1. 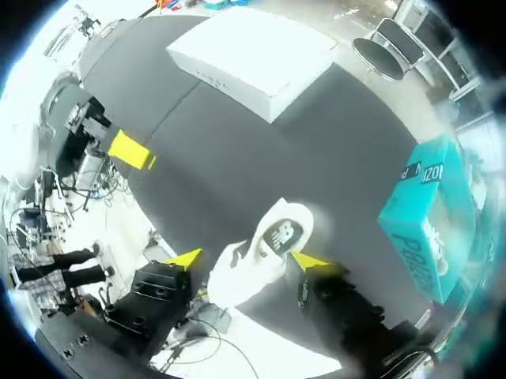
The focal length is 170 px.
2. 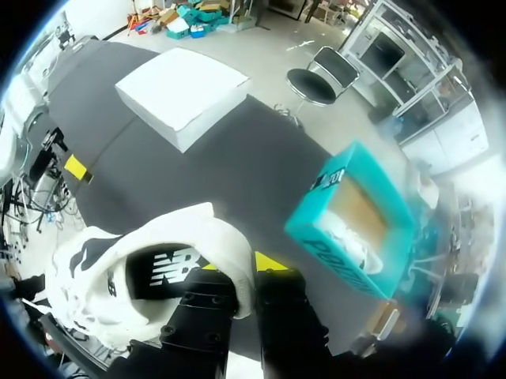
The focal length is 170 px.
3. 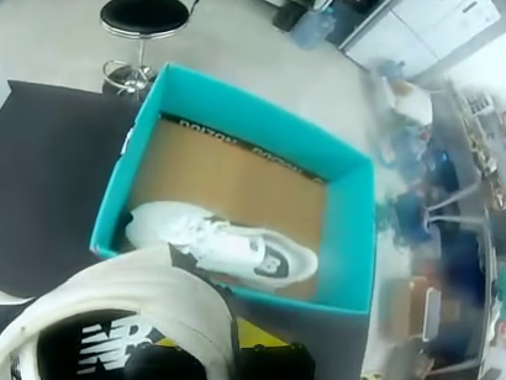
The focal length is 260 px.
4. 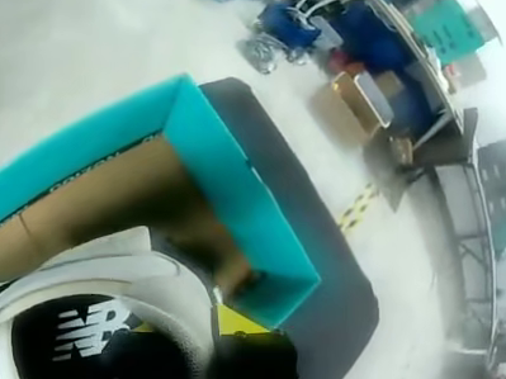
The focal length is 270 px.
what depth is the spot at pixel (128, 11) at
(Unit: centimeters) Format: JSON {"result_cm": 126.9}
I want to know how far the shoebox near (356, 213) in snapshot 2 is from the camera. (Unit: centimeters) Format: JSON {"result_cm": 47.7}
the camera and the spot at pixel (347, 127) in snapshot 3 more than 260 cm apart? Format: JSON {"result": false}
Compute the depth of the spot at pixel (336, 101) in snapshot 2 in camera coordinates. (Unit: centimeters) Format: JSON {"result_cm": 170.2}
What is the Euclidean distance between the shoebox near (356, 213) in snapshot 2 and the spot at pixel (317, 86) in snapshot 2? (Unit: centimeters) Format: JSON {"result_cm": 91.7}
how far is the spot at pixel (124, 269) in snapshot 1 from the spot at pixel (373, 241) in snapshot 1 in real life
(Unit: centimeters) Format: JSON {"result_cm": 202.3}
